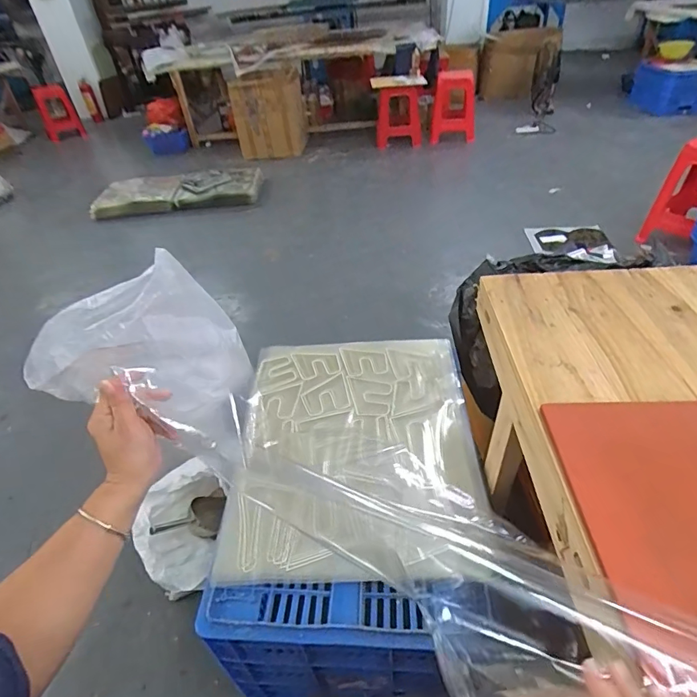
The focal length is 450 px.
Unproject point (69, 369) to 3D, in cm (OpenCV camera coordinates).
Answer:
(-63.9, 4.8, 102.1)

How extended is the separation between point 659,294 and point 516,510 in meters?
0.438

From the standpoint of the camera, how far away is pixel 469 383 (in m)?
1.102

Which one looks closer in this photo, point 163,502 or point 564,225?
point 163,502

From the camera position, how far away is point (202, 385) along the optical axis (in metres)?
1.053

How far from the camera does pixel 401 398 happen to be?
96.1cm

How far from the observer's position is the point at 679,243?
6.544 ft

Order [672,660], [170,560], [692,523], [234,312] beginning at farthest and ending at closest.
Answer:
1. [234,312]
2. [170,560]
3. [692,523]
4. [672,660]

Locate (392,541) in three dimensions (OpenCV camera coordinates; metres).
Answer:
(0.074, 0.323, 0.745)

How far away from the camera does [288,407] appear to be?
970mm

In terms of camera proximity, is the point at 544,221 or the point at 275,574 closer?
the point at 275,574

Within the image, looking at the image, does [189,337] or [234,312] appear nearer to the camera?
[189,337]

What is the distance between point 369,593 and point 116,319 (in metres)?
0.805

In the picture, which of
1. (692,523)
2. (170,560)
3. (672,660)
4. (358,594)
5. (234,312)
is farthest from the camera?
(234,312)

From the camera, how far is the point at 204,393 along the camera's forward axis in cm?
105.5

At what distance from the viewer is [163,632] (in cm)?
107.1

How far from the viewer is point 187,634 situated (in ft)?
3.494

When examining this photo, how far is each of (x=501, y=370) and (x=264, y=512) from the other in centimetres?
47.0

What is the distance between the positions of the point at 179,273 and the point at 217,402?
31.4 centimetres

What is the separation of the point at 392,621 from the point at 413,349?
593mm

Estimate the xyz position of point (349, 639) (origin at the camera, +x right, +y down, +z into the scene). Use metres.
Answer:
(0.002, 0.428, 0.654)

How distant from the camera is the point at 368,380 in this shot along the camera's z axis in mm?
1021

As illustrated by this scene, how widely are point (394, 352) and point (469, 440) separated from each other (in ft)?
0.911
